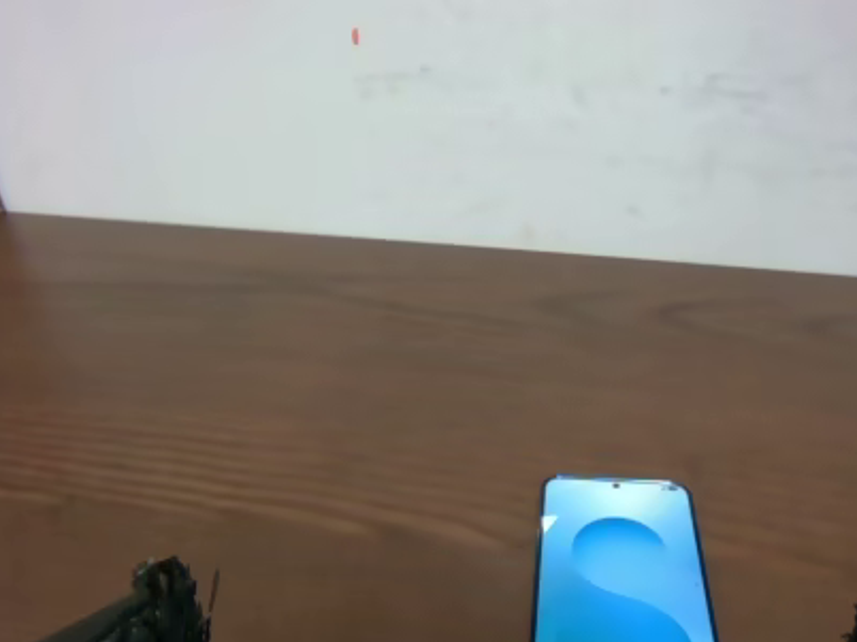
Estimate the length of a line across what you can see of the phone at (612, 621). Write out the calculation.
Physical span ≈ 7.3 cm
Endpoints: (534, 621), (713, 621)
Apparent span = 713 − 534 = 179 px
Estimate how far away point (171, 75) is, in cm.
56.0
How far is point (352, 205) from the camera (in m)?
0.606
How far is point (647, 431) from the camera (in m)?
0.403
